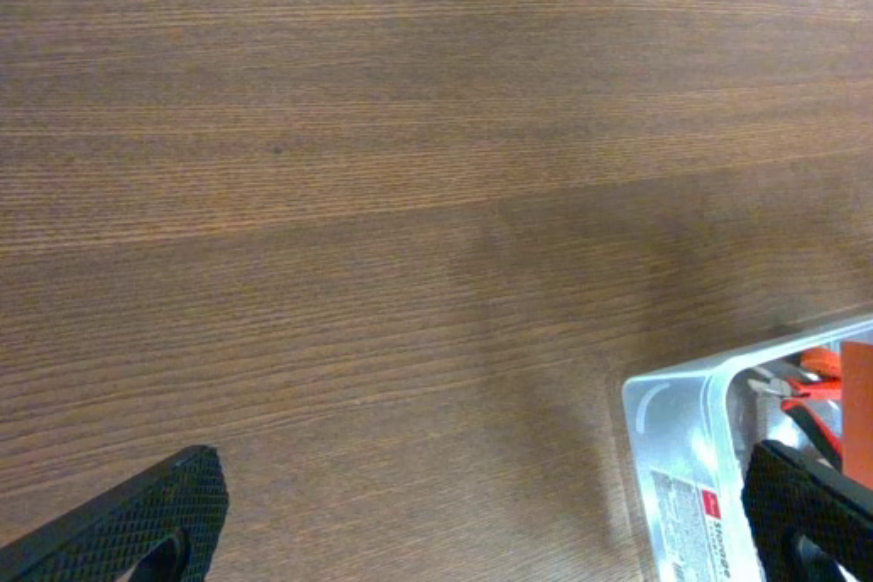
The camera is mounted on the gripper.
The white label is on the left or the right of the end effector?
right
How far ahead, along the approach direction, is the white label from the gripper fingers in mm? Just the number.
123
